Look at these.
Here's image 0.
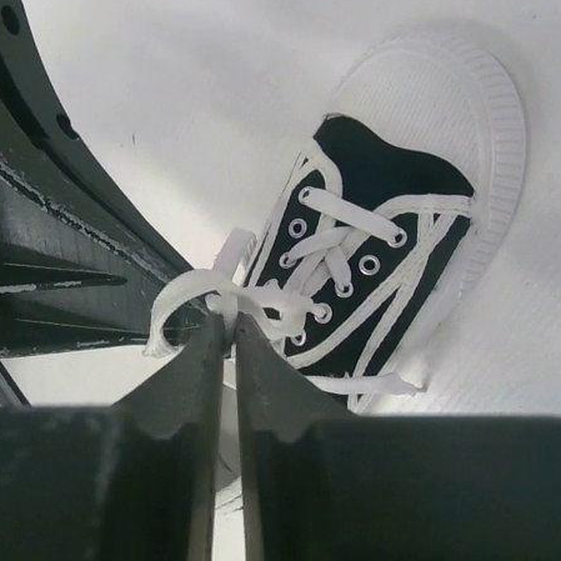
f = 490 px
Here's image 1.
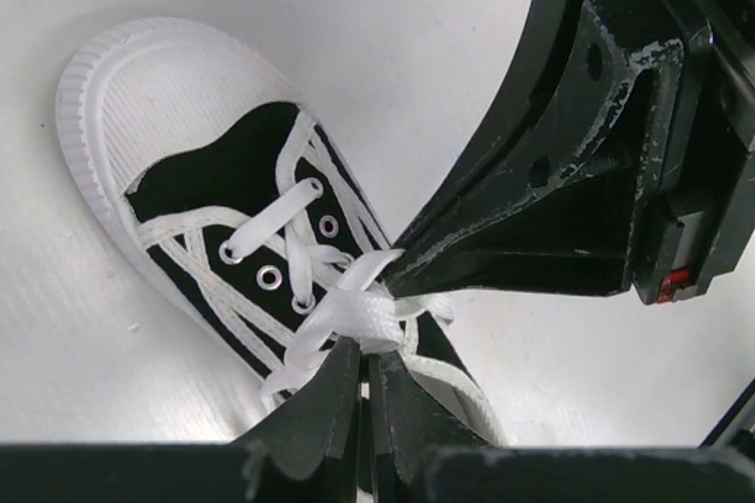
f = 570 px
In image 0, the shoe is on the right.
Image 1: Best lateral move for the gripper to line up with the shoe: left.
